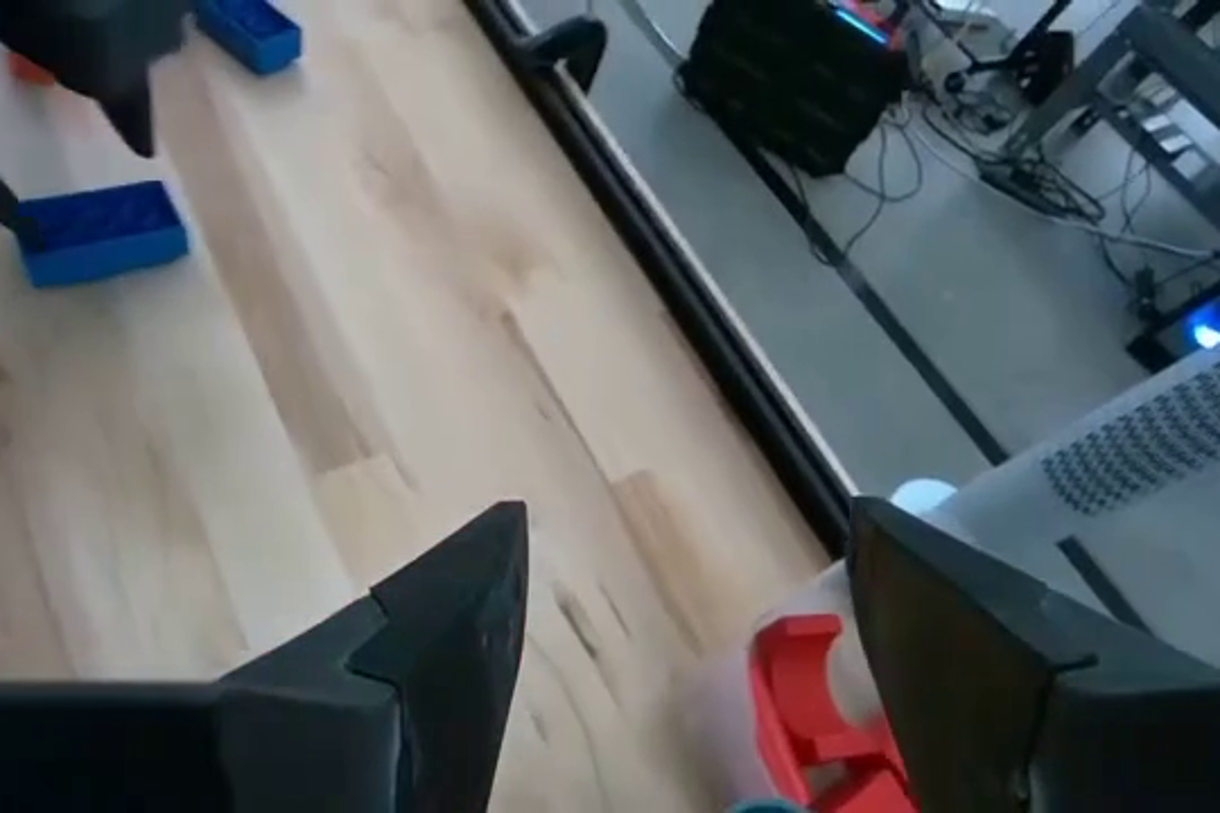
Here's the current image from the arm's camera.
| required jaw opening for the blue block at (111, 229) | 40mm |
